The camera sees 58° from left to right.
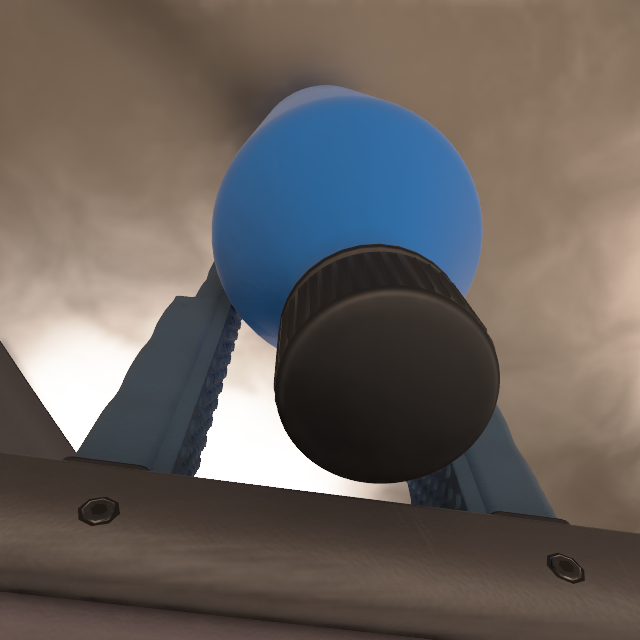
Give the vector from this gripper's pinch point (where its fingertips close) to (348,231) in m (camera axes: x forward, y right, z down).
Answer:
(-0.107, 0.007, -0.007)

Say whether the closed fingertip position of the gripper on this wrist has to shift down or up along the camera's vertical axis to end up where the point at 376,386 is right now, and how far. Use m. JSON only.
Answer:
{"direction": "down", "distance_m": 0.017}

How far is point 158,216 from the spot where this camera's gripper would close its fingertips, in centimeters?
11.9

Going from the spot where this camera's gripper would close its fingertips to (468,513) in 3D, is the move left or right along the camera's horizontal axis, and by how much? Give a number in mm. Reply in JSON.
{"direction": "right", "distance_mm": 23}

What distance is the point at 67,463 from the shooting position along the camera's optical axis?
0.076 m

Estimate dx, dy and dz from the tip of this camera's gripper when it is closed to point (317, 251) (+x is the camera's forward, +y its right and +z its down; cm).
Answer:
(-10.6, 0.2, -0.4)

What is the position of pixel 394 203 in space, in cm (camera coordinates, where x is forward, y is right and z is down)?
(10.8, 1.4, -2.2)

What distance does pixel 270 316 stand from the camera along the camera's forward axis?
120 mm

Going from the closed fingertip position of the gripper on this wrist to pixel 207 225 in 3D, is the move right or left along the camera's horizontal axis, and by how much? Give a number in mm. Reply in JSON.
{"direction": "left", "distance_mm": 54}

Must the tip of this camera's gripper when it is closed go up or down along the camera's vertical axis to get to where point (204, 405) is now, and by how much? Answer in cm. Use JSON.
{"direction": "down", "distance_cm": 2.6}

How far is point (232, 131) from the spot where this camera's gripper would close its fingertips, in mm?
110

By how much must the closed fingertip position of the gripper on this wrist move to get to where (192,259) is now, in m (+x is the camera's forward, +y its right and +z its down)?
(0.088, -0.063, -0.023)

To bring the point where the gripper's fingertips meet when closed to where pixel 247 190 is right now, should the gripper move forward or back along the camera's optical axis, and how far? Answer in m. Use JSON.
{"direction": "back", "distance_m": 0.084}

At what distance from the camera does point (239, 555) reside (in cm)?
6.7

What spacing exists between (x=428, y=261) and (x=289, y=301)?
0.86 inches

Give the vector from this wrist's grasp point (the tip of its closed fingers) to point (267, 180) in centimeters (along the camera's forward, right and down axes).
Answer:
(-8.8, -0.9, -2.1)

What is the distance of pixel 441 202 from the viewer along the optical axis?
0.384ft

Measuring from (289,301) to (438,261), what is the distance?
37 mm

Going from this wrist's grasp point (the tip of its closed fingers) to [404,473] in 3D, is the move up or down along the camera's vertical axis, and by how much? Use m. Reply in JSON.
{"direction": "down", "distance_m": 0.029}

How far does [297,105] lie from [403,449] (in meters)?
0.090
